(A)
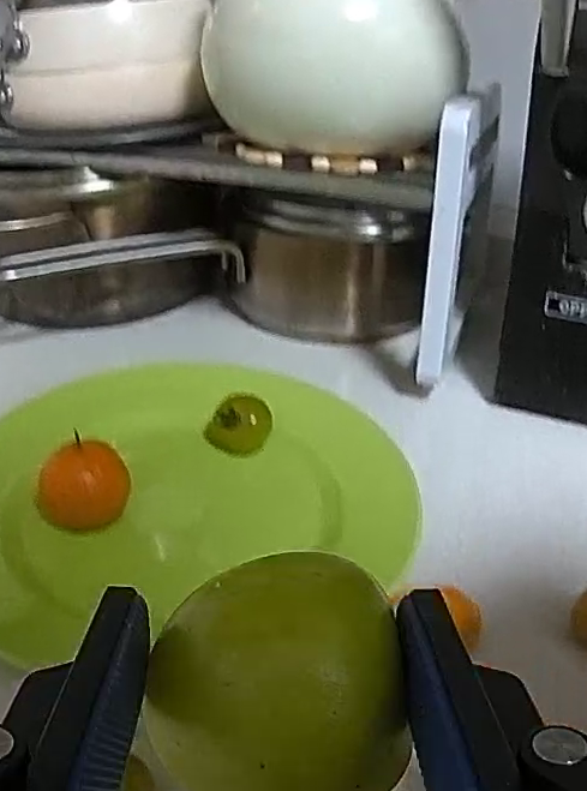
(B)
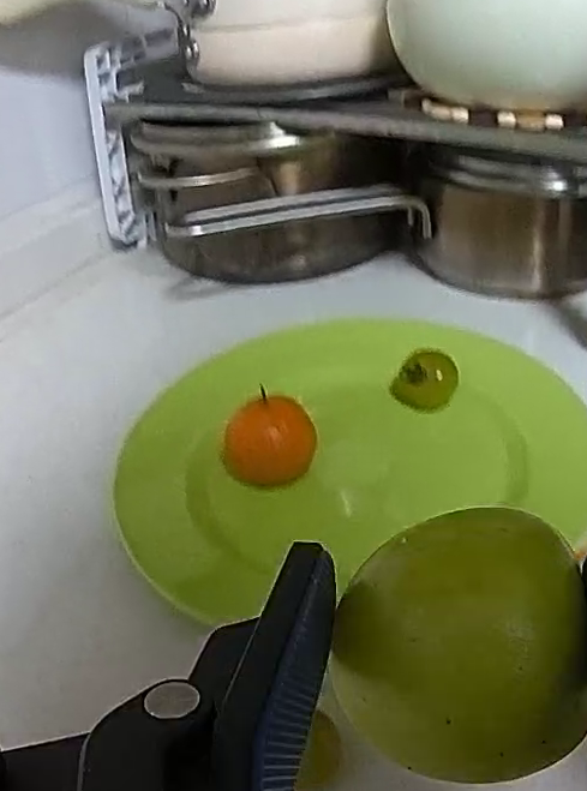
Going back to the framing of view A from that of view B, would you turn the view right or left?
right
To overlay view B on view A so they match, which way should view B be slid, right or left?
left
